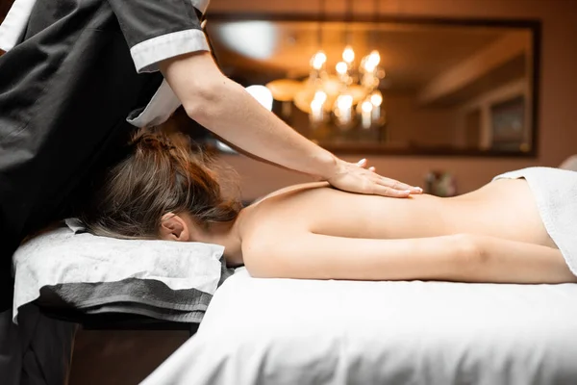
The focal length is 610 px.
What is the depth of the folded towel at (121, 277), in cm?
112.2
